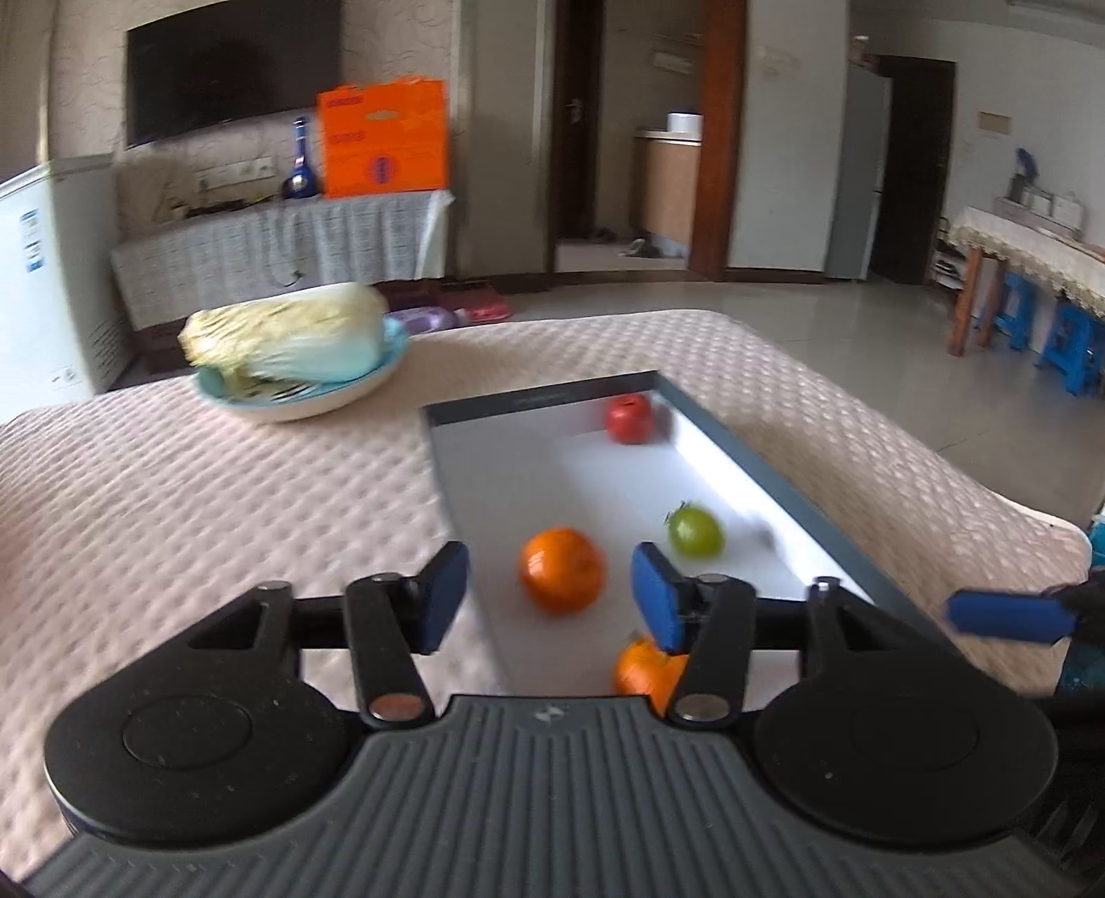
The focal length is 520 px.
Which is the narrower of the two in the real world, the orange at pixel x=561, y=568 or the box at pixel x=385, y=135?
Answer: orange
What is the depth of the box at pixel x=385, y=135 relative to the orange at pixel x=561, y=568, as seen from the camera: farther or closer?
Answer: farther
Would the green fruit at pixel x=696, y=535 be narrow enough to fit between fingers spread 60 millimeters apart? Return a boolean.
Answer: True
depth check: moving the green fruit at pixel x=696, y=535 to the box at pixel x=385, y=135, does it go closer to the camera or farther from it?
Answer: farther
Would a person carrying the box at pixel x=385, y=135 over to the green fruit at pixel x=696, y=535 have to move it toward the right or the left side of the photo?
Answer: right
